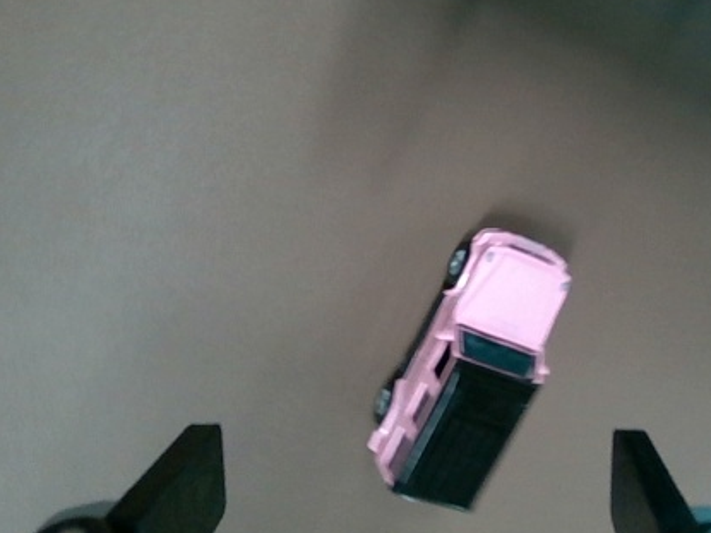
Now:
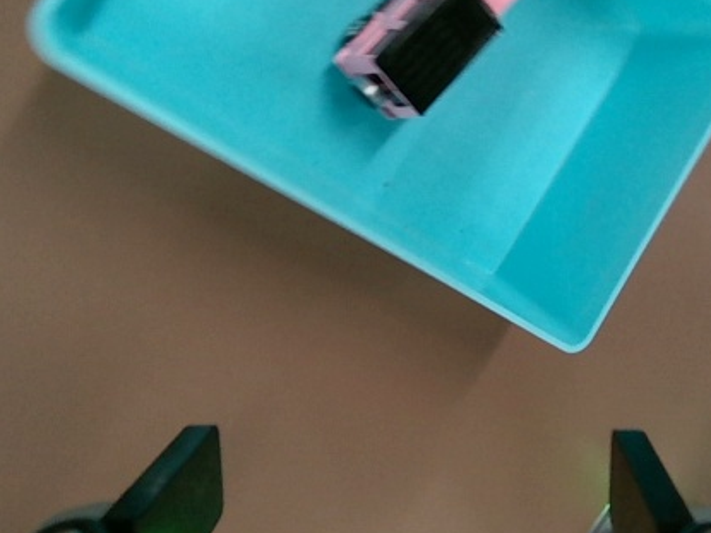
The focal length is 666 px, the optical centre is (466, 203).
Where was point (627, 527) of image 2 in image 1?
on the gripper
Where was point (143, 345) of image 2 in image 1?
[509, 196]
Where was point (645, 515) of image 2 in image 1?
on the gripper
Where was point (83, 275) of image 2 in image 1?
[449, 112]
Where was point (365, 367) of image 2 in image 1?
out of view
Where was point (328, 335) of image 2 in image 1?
[706, 193]
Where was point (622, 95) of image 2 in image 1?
out of view
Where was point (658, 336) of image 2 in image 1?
out of view
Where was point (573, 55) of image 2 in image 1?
out of view
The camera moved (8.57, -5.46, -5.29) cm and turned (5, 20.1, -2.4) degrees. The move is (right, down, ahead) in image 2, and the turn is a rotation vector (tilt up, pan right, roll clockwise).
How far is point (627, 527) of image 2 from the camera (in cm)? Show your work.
In image 1: it moves with the camera, so can't triangulate
Depth by eye ≈ 13.1 cm
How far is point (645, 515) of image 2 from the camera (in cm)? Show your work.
In image 1: it moves with the camera, so can't triangulate
Depth by eye ≈ 11.8 cm
